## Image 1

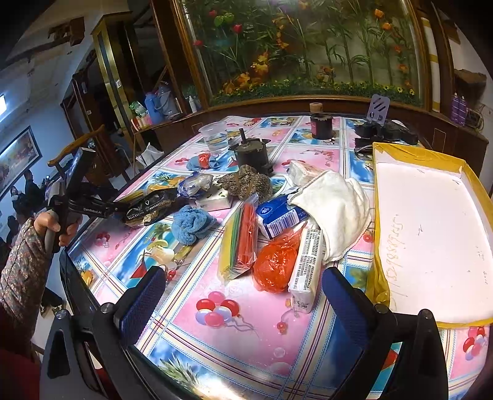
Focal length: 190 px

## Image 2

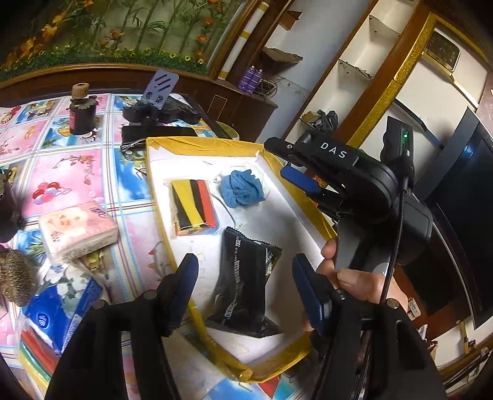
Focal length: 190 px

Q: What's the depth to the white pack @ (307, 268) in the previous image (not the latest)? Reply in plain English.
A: Depth: 13.5 centimetres.
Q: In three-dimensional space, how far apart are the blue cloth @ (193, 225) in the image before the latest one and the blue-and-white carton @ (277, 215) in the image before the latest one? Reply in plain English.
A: Just about 11.1 centimetres.
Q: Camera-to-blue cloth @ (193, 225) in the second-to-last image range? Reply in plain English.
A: Roughly 24.0 centimetres.
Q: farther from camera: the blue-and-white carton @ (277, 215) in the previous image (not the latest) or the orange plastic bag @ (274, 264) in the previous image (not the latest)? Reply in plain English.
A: The blue-and-white carton is more distant.
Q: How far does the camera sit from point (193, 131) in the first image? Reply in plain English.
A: Close to 159.7 centimetres.
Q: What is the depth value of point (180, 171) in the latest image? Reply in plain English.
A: Looks like 28.0 centimetres.
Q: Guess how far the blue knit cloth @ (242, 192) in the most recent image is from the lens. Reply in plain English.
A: Close to 24.7 centimetres.
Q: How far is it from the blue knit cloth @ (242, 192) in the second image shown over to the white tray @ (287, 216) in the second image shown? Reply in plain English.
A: roughly 10.6 centimetres
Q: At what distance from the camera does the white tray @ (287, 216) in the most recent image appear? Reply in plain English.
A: Approximately 31.5 centimetres.
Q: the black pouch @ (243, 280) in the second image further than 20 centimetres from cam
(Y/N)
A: N.
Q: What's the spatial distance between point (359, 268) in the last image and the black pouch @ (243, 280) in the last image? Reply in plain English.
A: I get 10.1 centimetres.
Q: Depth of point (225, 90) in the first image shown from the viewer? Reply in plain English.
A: It's 136.7 centimetres away.
